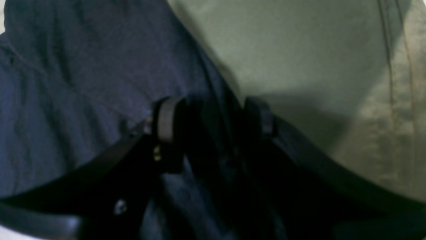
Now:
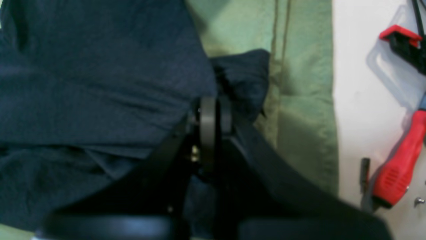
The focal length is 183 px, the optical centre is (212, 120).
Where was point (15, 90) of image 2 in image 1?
out of view
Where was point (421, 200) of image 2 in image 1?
out of view
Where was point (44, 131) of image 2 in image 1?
out of view
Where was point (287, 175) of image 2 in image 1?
on the gripper
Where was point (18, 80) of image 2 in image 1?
out of view
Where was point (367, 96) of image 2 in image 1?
out of view
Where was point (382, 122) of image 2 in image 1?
out of view
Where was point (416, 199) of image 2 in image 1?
out of view
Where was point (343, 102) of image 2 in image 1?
out of view
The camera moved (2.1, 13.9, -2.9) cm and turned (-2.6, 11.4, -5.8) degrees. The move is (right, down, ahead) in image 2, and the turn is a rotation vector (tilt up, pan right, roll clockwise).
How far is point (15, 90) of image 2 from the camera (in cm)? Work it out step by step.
Match in image 1: out of view, so can't triangulate
Depth by eye ~ 14.7 cm
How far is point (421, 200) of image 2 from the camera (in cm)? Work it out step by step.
Match in image 1: out of view, so can't triangulate
Depth by eye ~ 15.5 cm
